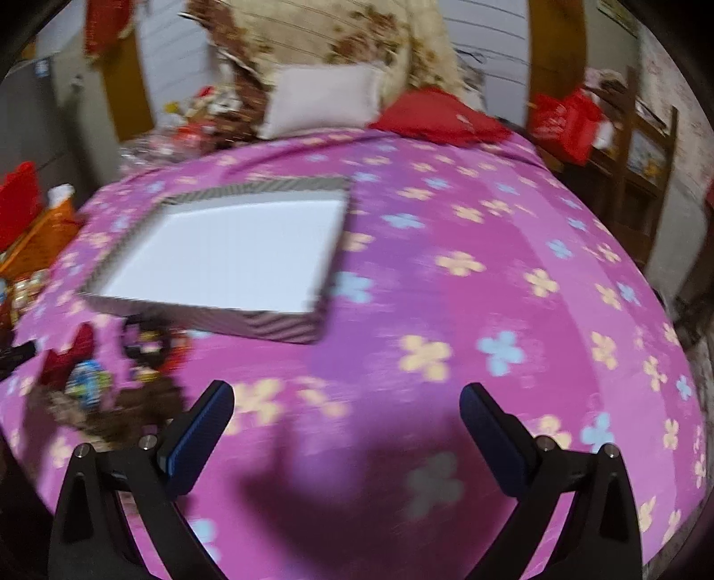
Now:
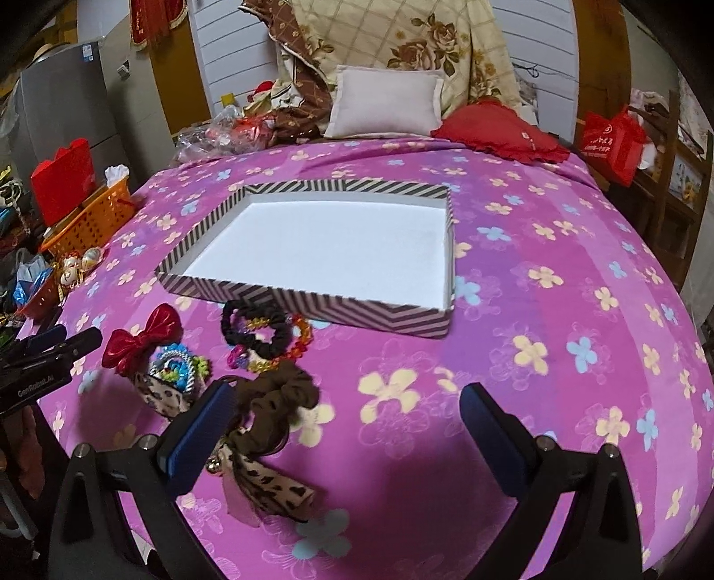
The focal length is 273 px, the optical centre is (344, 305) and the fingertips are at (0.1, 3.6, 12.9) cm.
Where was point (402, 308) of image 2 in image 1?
[253, 314]
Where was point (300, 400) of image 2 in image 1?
[163, 411]
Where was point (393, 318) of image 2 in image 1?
[253, 325]
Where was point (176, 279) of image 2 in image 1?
[94, 298]
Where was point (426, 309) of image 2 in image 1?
[276, 314]
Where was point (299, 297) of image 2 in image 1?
[177, 310]
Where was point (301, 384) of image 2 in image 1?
[169, 395]
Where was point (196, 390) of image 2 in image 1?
[101, 402]
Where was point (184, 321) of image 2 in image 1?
[101, 338]
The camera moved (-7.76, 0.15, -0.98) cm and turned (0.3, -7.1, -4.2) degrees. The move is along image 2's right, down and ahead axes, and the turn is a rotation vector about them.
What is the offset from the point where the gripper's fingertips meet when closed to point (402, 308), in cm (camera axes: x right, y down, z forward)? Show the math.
Same point in image 1: (253, 314)
Lens distortion: small
Corrected for the turn = (253, 314) rotated by (-0.3, 7.1, 4.2) degrees = (289, 310)
Disparity in x = 289 − 402 = -113 px
Pixels from centre = 289 − 344 = -55 px
Depth = (focal length × move right − pixels from centre × move ahead) / disparity = (273 × (-7.76) − (-55) × (-0.98)) / (-113) = (-2118.48 − 53.9) / (-113) = -2172.38 / (-113) = 19.2 cm
Right of the camera = (x − centre x) × depth / focal length = (402 − 344) × 19.2 / 273 = 4.1 cm
Down from the camera = (y − centre y) × depth / focal length = (308 − 305) × 19.2 / 273 = 0.2 cm
Offset = (right, down, depth) − fingertips = (4.1, 0.2, 19.2) − (0.1, 3.6, 12.9) = (4.0, -3.4, 6.3) cm
Between the fingers? no
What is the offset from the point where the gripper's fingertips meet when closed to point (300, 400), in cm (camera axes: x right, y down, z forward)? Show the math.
Same point in image 1: (163, 411)
Lens distortion: too large to triangulate
Depth by eye ≈ 17.4 cm
Right of the camera ≈ -2.9 cm
Down from the camera ≈ 6.4 cm
Offset = (right, down, depth) − fingertips = (-2.9, 6.4, 17.4) − (0.1, 3.6, 12.9) = (-3.0, 2.8, 4.5) cm
Between the fingers? no
